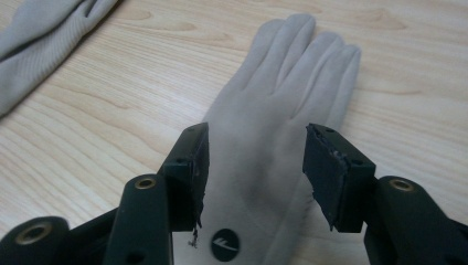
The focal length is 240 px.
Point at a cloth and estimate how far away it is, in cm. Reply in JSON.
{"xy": [51, 24], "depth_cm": 21.0}
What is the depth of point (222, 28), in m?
0.211
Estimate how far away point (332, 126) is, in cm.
15.1
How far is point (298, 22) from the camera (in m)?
0.192
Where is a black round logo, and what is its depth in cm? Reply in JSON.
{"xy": [224, 240], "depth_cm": 11.4}
